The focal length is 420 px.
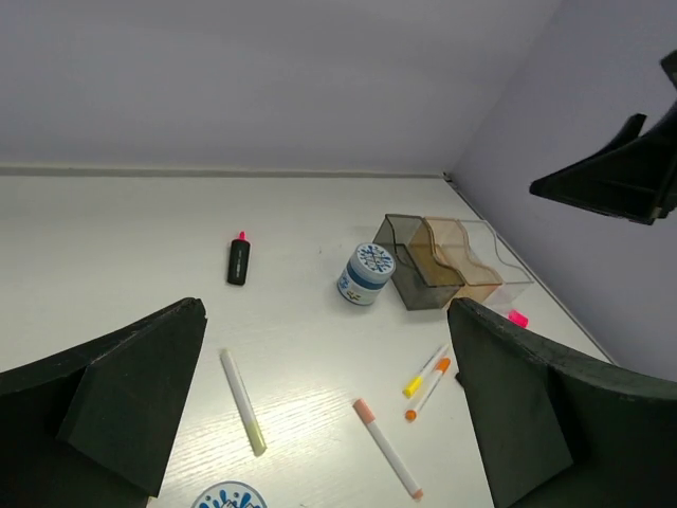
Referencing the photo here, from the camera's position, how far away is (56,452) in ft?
0.245

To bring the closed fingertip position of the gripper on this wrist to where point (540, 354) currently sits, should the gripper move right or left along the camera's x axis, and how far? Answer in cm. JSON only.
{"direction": "right", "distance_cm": 4.9}

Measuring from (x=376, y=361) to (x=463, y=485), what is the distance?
177 mm

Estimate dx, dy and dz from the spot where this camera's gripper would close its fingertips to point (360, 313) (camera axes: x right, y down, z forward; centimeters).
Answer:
(3.3, 6.1, 45.4)

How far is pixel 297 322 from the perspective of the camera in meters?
0.551

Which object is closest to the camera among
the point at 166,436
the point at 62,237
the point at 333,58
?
the point at 166,436

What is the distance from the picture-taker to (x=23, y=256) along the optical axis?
47.0 centimetres

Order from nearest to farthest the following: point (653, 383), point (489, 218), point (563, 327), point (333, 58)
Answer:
point (653, 383) < point (333, 58) < point (563, 327) < point (489, 218)

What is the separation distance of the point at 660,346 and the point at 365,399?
587 mm

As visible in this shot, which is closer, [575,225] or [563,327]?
[563,327]

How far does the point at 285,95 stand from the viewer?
699 millimetres

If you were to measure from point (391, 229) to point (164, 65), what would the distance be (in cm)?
41.2

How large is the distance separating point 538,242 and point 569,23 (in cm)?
43.7

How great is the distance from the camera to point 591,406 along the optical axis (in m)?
0.066

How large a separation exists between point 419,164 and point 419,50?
0.300 metres

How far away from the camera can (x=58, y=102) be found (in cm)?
54.8

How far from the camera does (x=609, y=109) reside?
762mm

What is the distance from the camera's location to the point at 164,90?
600 millimetres

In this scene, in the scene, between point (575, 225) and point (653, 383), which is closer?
point (653, 383)

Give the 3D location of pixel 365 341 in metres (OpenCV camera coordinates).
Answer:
(0.033, 0.112, 0.572)

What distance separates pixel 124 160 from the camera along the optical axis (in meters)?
0.653

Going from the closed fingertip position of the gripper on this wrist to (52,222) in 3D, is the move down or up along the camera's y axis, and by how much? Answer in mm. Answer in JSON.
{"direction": "up", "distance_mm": 63}

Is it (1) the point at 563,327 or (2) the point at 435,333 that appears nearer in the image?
(2) the point at 435,333

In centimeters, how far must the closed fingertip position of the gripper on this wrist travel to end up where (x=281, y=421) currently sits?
34.5

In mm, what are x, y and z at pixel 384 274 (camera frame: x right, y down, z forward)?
(60, 20, 579)

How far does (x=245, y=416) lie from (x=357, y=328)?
202 mm

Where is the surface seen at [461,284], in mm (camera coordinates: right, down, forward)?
(186, 37, 638)
